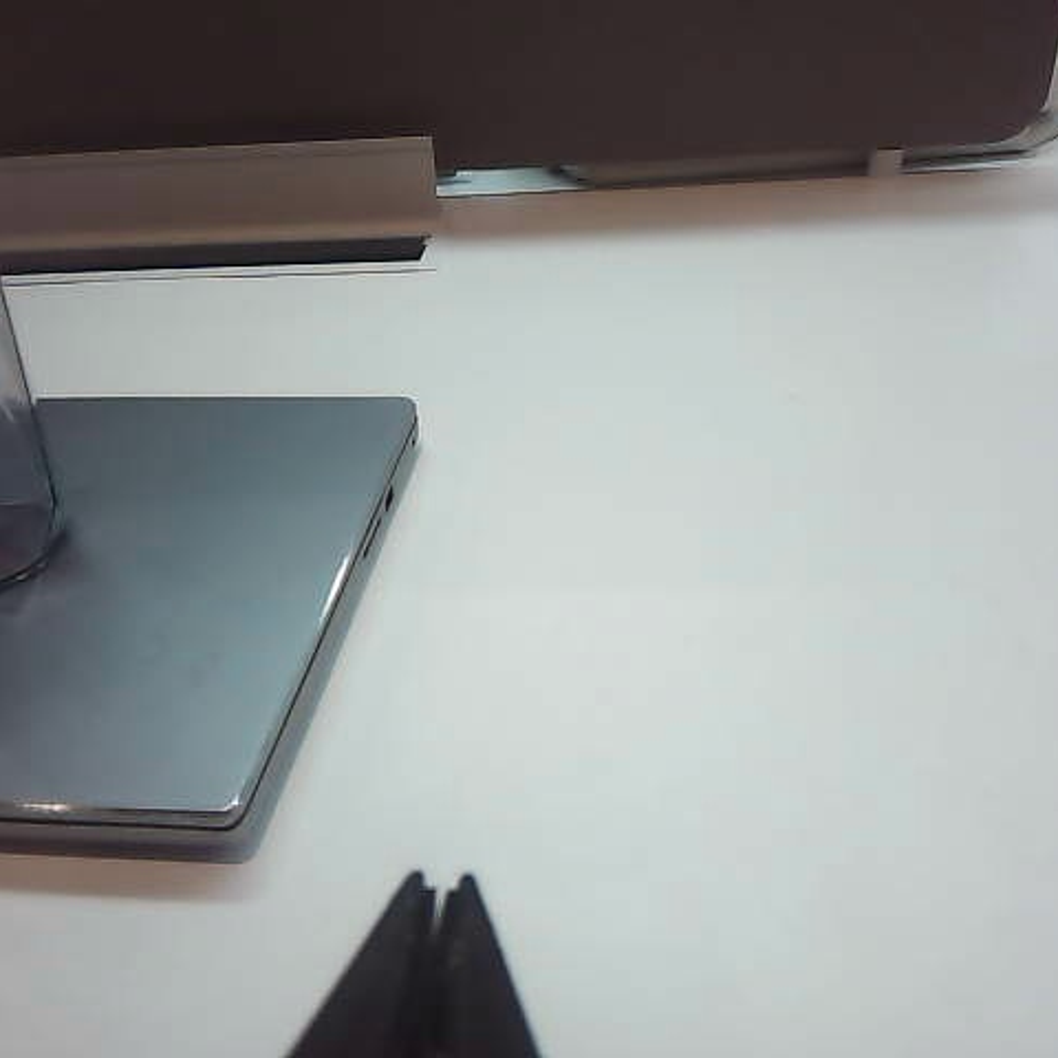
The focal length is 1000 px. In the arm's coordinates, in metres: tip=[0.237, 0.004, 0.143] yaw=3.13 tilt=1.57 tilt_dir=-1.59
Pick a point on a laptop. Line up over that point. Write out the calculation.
Laptop: at (153, 620)
Spot straight below the gripper: below the image
Gap right in the image ≈ -0.122 m
Gap up in the image ≈ 0.192 m
Image right, in the arm's axes = (cos(yaw), sin(yaw)) = (cos(3.13), sin(3.13)) = (-1.000, 0.012)
Image up, in the arm's axes = (-sin(yaw), cos(yaw)) = (-0.012, -1.000)
Move = gap right · image right + gap up · image up = -0.122 · (-1.000, 0.012) + 0.192 · (-0.012, -1.000) = (0.120, -0.193) m
Target = tip + move = (0.237, 0.004) + (0.120, -0.193) = (0.357, -0.189) m
Distance to move = √(0.120² + (-0.193)²) = 0.227 m
Already lined up (within 0.02 m)? 0.227 ≥ 0.02, so no
